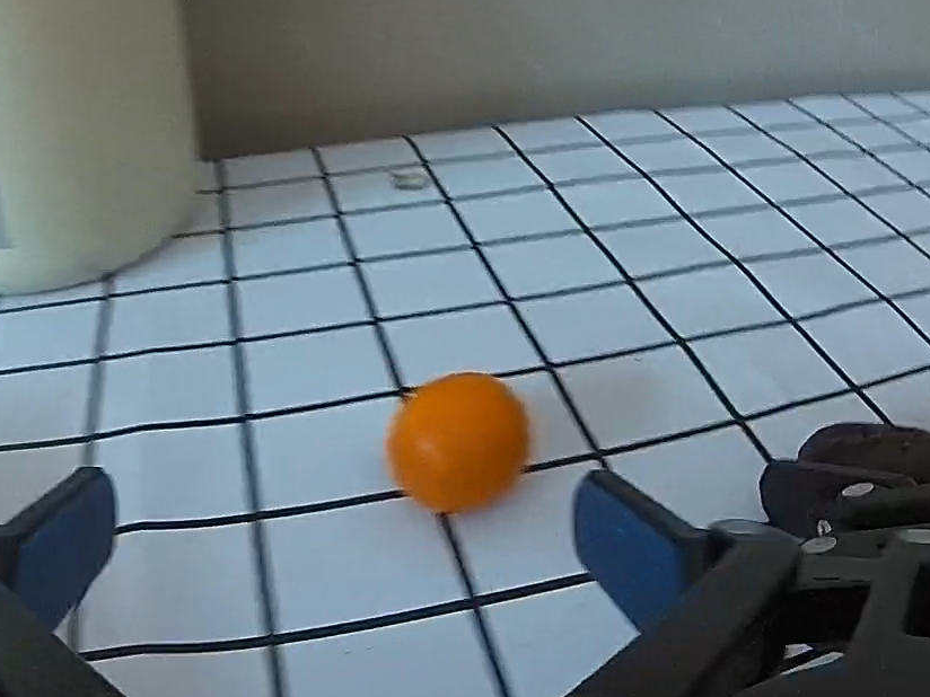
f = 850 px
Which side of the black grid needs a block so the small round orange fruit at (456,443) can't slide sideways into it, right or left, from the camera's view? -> left
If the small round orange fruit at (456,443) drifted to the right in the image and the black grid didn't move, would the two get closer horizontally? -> yes
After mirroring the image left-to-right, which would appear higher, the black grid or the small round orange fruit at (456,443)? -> the black grid
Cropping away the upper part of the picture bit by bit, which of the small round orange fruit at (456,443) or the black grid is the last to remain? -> the small round orange fruit
